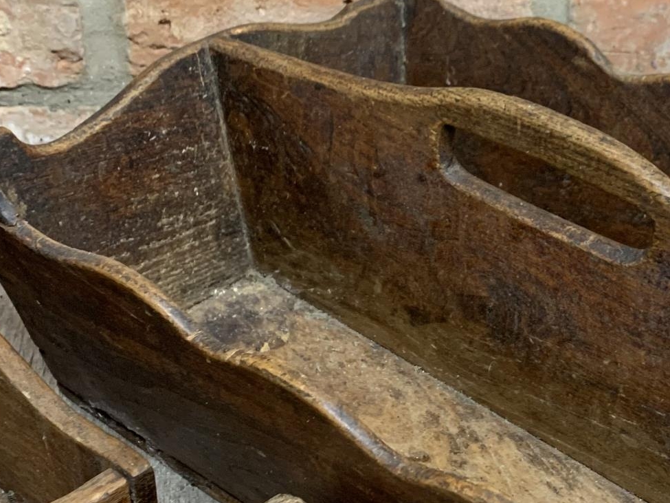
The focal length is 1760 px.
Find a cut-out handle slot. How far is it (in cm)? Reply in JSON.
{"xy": [549, 191], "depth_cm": 75.1}
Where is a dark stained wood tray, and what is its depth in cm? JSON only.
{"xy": [543, 353], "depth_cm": 71.0}
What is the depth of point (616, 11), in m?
0.81
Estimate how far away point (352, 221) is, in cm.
74.1
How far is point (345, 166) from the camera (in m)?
0.73
